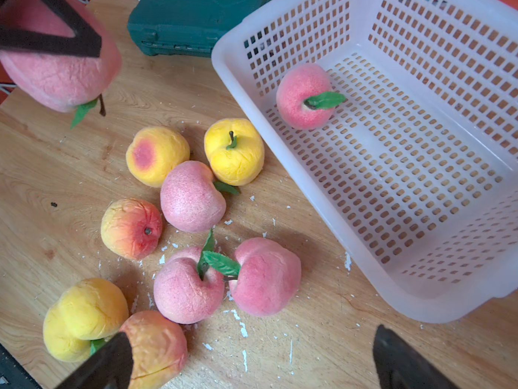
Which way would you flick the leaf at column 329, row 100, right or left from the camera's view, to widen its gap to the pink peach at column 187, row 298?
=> right
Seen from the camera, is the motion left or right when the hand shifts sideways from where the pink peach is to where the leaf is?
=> right
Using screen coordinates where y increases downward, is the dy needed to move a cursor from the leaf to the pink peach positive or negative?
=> positive
